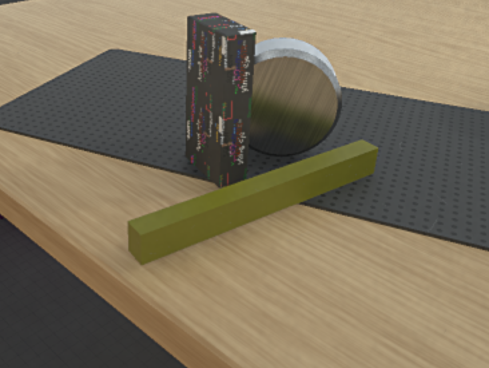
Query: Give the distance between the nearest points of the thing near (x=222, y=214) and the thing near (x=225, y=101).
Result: 2.5 cm.
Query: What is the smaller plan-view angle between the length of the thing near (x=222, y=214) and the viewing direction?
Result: 50 deg.
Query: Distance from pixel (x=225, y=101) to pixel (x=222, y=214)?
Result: 7.3 cm.
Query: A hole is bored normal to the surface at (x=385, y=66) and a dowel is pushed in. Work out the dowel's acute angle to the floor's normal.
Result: 0 deg.
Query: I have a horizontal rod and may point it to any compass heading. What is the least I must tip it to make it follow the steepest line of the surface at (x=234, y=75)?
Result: 90 deg.
